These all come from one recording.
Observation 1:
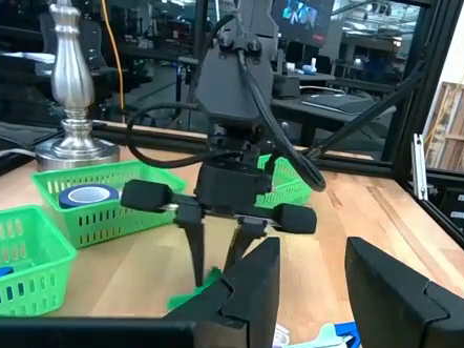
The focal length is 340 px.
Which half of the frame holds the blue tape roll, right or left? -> left
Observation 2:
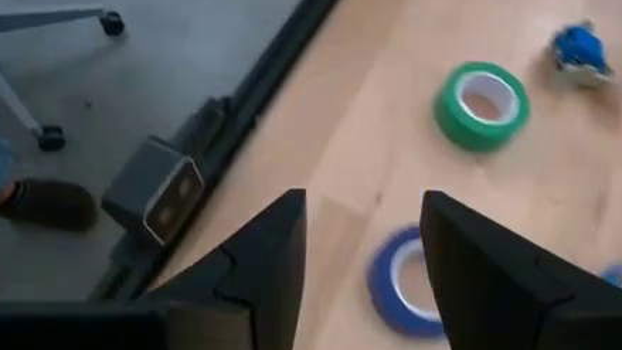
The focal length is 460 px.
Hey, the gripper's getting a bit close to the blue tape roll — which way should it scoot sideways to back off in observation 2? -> left
